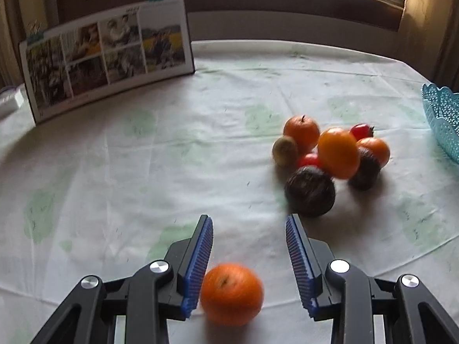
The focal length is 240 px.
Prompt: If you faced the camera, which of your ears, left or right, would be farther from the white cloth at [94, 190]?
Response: Left.

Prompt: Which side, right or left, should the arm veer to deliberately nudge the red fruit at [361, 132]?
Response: Right.

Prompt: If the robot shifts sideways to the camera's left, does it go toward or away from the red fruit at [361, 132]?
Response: Away from.

